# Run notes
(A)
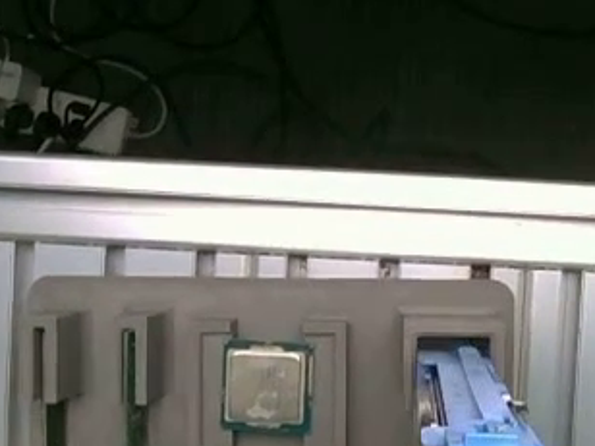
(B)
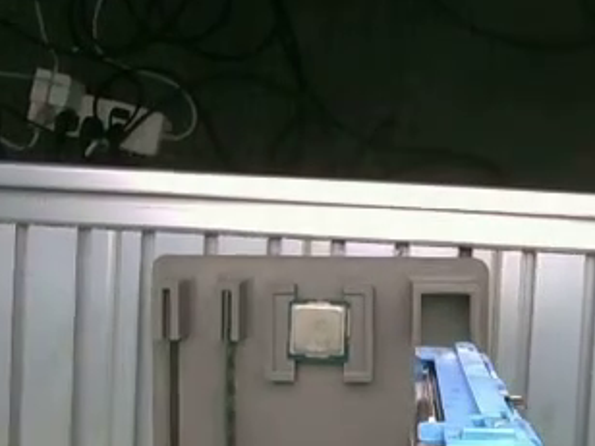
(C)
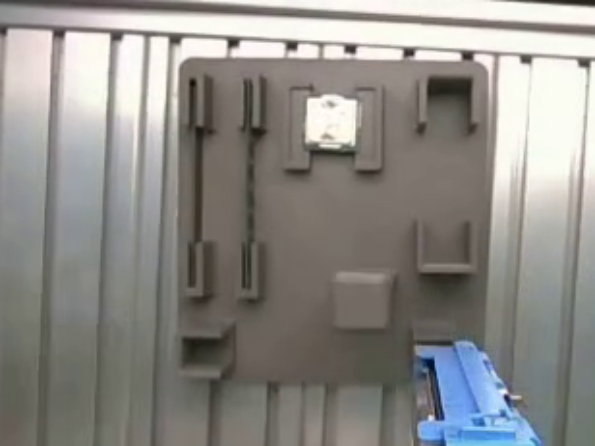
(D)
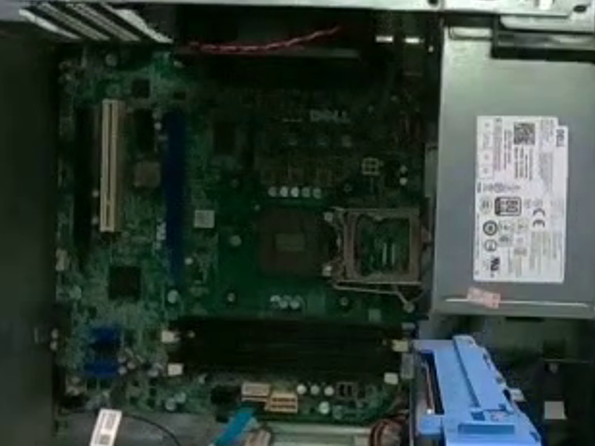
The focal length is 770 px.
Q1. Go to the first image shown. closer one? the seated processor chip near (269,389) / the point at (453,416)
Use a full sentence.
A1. Checking the seated processor chip near (269,389) against the point at (453,416), the one with less depth is the point at (453,416).

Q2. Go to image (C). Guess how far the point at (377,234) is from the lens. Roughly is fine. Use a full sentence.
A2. In camera coordinates, the point at (377,234) has a depth of 51 cm.

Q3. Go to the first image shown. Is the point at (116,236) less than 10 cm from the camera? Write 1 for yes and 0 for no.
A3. 0

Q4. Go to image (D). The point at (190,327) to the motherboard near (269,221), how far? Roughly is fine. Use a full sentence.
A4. The distance separating the point at (190,327) and the motherboard near (269,221) is roughly 9 cm.

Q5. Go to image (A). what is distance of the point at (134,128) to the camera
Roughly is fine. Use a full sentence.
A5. The depth of the point at (134,128) is 120 cm.

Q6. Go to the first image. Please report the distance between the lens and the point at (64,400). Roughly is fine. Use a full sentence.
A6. The camera sees the point at (64,400) at a depth of 33 cm.

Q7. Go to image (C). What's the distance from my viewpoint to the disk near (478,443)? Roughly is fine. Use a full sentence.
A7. Looking through the camera, the disk near (478,443) is about 14 cm away.

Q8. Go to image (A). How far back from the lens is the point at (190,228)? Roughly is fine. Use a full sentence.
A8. The point at (190,228) sits 34 cm from the camera.

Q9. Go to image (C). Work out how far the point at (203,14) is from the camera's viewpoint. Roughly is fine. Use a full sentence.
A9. The camera's distance to the point at (203,14) comes out to 53 cm.

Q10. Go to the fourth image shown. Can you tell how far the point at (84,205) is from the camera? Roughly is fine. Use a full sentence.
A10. The point at (84,205) is at a depth of 53 cm.

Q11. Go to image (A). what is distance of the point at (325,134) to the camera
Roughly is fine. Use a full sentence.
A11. The point at (325,134) sits 116 cm from the camera.

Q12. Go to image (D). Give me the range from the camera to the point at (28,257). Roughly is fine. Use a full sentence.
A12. The point at (28,257) is at a depth of 51 cm.

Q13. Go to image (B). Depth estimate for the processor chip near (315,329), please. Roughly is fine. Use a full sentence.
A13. The processor chip near (315,329) appears at a camera distance of 46 cm.

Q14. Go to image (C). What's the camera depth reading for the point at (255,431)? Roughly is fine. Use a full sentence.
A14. The z-distance from the camera to the point at (255,431) is 53 cm.

